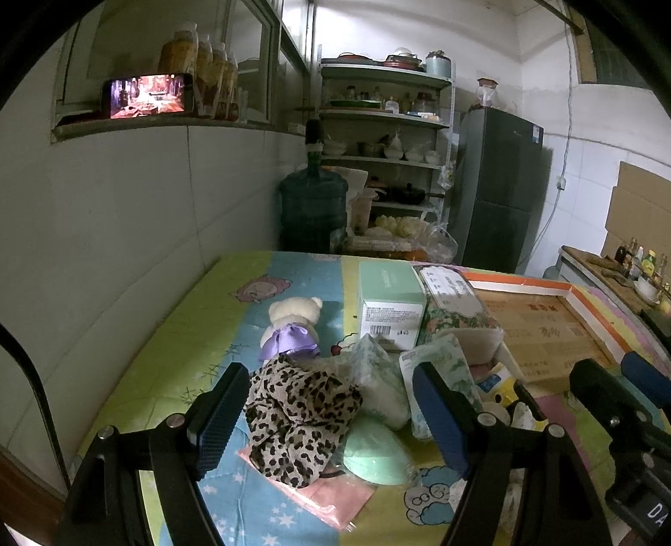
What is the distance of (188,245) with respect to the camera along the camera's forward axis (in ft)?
1.28

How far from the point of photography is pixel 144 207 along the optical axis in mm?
269

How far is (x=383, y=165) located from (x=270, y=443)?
2154mm

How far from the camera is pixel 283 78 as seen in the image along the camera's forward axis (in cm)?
119.1

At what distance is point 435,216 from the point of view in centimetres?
201.0

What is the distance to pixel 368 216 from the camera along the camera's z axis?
1468 mm

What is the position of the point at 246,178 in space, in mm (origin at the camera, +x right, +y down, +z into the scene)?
(-228, -248, 635)

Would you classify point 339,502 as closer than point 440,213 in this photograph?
Yes

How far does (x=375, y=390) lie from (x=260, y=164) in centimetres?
74.1

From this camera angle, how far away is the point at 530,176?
5.052 ft

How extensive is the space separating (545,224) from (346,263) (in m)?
2.12

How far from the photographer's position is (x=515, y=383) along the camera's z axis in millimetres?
186

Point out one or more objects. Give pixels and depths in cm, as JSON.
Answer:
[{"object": "pink sheet", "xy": [318, 493], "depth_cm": 12.8}, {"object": "leopard cloth", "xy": [298, 419], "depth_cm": 15.4}, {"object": "bear", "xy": [292, 328], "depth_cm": 25.0}, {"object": "cartoon cover", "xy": [171, 374], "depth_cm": 22.6}, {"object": "green carton", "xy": [391, 302], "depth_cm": 24.9}]

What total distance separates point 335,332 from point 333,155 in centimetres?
175.9

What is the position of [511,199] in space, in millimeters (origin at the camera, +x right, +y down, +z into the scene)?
(1344, -593, 1654)

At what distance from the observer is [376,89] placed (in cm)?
178.5

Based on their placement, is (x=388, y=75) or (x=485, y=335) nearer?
(x=485, y=335)

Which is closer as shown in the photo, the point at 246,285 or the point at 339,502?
the point at 339,502
